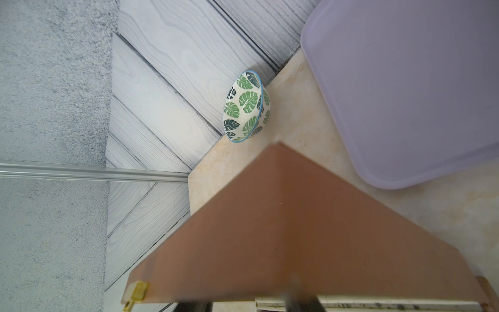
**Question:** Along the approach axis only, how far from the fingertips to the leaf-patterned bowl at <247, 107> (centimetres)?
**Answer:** 31.6

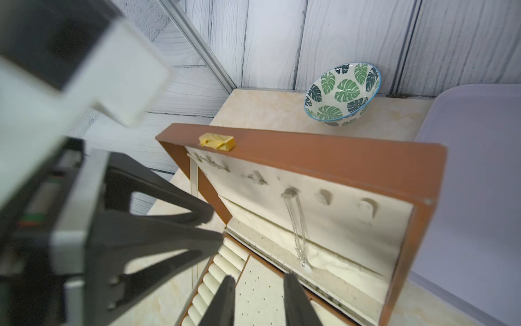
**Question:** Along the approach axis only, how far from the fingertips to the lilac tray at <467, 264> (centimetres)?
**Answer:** 7.1

